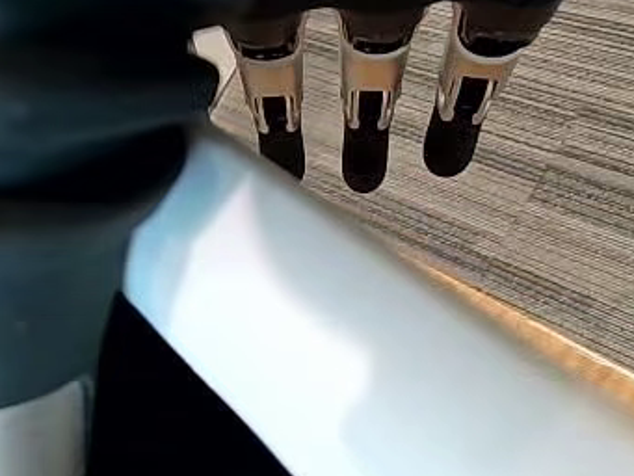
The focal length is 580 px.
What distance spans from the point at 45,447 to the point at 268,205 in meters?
0.05

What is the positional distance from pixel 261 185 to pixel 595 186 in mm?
652

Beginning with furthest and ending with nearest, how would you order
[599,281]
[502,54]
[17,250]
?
[599,281]
[502,54]
[17,250]

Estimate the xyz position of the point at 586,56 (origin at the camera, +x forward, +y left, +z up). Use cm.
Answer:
(72.1, -31.2, 20.6)

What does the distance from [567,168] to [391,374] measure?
65.8 centimetres

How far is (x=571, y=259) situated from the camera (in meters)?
0.63

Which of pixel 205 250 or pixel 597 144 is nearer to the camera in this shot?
pixel 205 250

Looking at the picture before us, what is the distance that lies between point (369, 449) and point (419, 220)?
650 millimetres

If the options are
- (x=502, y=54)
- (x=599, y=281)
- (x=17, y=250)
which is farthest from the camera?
(x=599, y=281)

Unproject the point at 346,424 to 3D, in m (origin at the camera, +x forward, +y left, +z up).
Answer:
(0.078, -0.004, -0.026)

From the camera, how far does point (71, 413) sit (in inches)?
3.25

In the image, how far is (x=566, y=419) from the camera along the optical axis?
71 mm

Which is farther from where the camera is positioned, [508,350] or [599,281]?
[599,281]

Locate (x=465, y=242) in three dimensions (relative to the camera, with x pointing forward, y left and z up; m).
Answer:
(0.681, -0.171, -0.007)

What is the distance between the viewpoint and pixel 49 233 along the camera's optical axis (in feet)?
0.22

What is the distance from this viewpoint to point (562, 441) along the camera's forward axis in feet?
0.22

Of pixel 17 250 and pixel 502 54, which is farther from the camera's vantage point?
pixel 502 54

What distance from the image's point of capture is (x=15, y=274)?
0.07 m

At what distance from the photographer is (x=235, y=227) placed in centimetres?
8.1

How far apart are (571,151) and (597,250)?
12.3cm

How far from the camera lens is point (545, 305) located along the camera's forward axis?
2.043ft

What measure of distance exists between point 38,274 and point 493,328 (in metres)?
0.06

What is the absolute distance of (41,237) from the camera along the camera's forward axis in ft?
0.22
